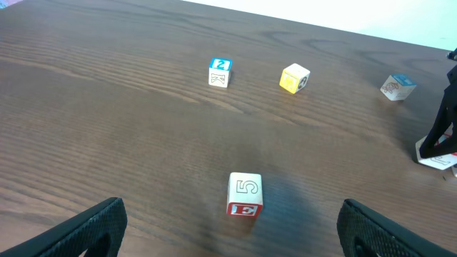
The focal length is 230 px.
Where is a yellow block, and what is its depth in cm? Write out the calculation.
Position in the image: (289, 81)
Endpoints: (281, 77), (296, 87)
Apparent size = √((296 − 281)² + (87 − 77)²) = 18 px
Real size ≈ 2.7 cm
Depth = focal length × real size / apparent size = 230 × 2.7 / 18 = 34.5 cm
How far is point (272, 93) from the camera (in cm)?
35.2
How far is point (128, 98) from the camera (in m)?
0.32
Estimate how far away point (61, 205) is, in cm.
21.2
